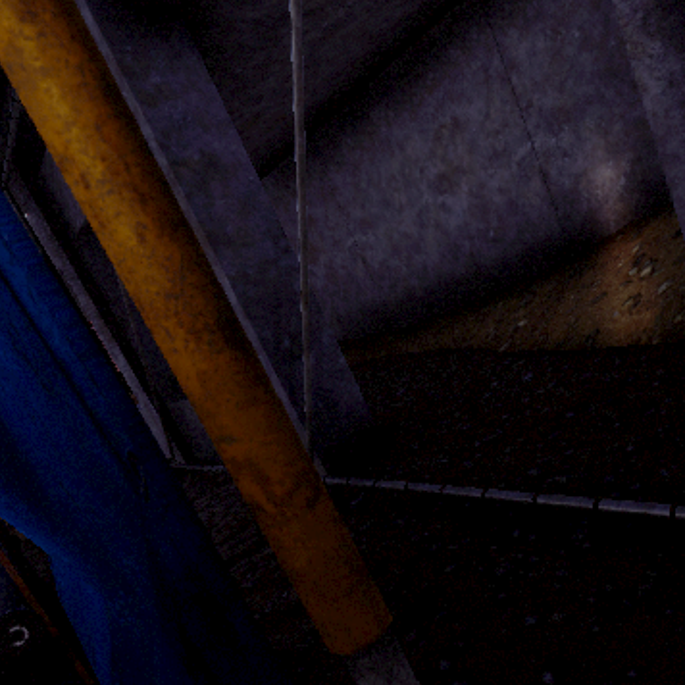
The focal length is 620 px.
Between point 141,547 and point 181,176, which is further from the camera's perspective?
point 181,176

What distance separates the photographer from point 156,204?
690mm

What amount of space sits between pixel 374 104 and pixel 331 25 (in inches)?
103

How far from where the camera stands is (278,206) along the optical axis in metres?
12.0

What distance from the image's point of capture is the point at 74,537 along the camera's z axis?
1.67 m

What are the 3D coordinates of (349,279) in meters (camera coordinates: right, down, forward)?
(0.19, -1.03, 11.15)

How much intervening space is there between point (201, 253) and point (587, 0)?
6617 mm

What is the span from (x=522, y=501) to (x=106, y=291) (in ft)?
21.5

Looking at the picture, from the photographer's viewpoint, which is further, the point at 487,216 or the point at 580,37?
the point at 487,216

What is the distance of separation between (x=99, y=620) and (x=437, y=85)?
708 centimetres

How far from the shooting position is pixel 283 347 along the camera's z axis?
193 inches

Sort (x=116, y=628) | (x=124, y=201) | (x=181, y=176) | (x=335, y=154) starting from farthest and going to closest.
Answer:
(x=335, y=154), (x=181, y=176), (x=116, y=628), (x=124, y=201)

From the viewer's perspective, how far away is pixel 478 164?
782 cm

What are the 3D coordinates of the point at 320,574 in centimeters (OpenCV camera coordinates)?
(-2, 28, 72)

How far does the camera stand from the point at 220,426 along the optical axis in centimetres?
71

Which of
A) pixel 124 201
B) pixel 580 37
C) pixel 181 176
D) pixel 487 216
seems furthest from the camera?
pixel 487 216

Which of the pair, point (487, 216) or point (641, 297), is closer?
point (641, 297)

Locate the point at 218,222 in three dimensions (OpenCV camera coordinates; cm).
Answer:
(-86, -84, 481)

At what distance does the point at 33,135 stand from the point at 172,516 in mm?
8547

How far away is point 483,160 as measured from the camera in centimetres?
772

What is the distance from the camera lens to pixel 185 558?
773mm

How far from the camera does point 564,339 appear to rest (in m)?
5.47

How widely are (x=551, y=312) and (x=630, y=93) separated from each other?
2.20m
